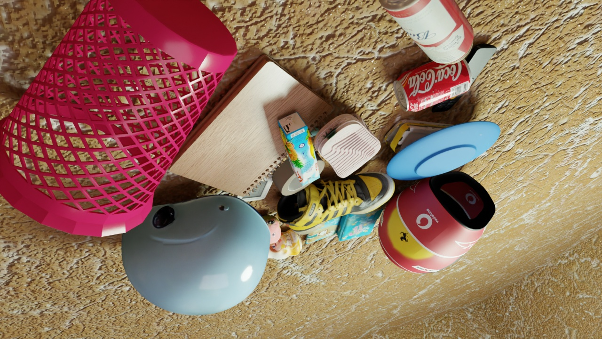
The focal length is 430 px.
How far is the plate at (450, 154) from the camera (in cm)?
84.0
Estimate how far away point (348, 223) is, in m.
1.013
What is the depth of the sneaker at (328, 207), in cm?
85.1
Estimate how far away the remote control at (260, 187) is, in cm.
76.4
